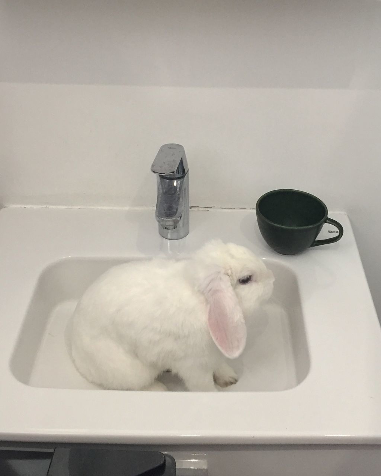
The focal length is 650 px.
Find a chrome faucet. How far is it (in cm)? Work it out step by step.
Location: (172, 191)
Edge pixels: (170, 144), (173, 239)
Span in the image = √((173 − 170)² + (239 − 144)²) = 95 px
True span ≈ 13.2 cm
Depth = focal length × true span ÷ span in the image = 650 × 13.2 ÷ 95 = 90.3 cm
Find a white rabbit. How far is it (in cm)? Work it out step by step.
Location: (169, 319)
Edge pixels: (71, 356), (273, 279)
Span in the image = √((273 − 71)² + (356 − 279)²) = 216 px
True span ≈ 28.0 cm
Depth = focal length × true span ÷ span in the image = 650 × 28.0 ÷ 216 = 84.3 cm
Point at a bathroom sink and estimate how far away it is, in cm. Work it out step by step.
Location: (75, 275)
Edge pixels: (23, 324), (306, 341)
Span in the image = √((306 − 23)² + (341 − 324)²) = 284 px
True span ≈ 40.3 cm
Depth = focal length × true span ÷ span in the image = 650 × 40.3 ÷ 284 = 92.2 cm
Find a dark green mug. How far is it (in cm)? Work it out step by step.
Location: (293, 221)
Edge pixels: (255, 210), (342, 234)
Span in the image = √((342 − 255)² + (234 − 210)²) = 90 px
True span ≈ 13.4 cm
Depth = focal length × true span ÷ span in the image = 650 × 13.4 ÷ 90 = 96.8 cm
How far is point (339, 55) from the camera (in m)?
0.881
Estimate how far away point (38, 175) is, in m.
1.002
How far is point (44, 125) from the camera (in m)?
0.952
